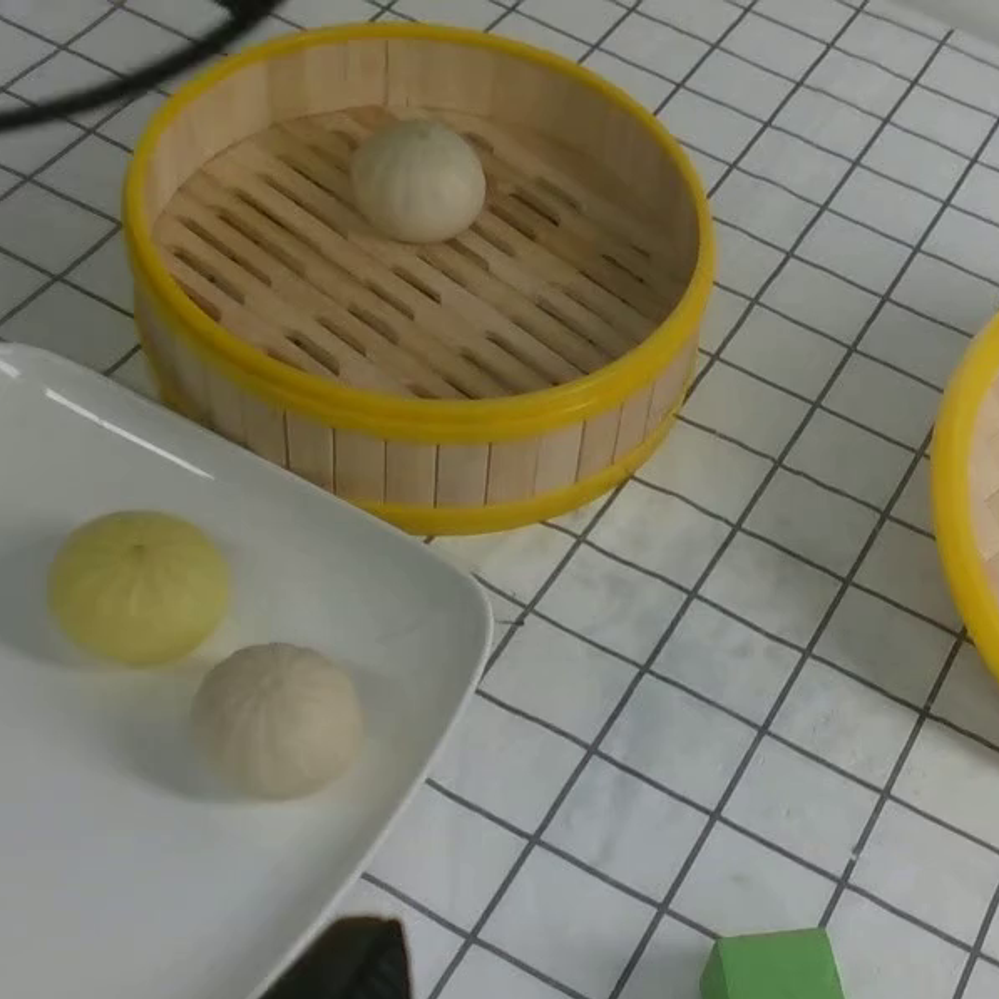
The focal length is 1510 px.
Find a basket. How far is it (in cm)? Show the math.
Position in the image: (449, 373)
Opposite edges: (149, 126), (684, 393)
Size in the image = √((684 − 149)² + (393 − 126)²) = 598 px
Real size ≈ 22.9 cm
Depth = focal length × real size / size in the image = 1510 × 22.9 / 598 = 57.8 cm
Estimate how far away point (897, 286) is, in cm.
69.9
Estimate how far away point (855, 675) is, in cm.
56.3
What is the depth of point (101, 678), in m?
0.509
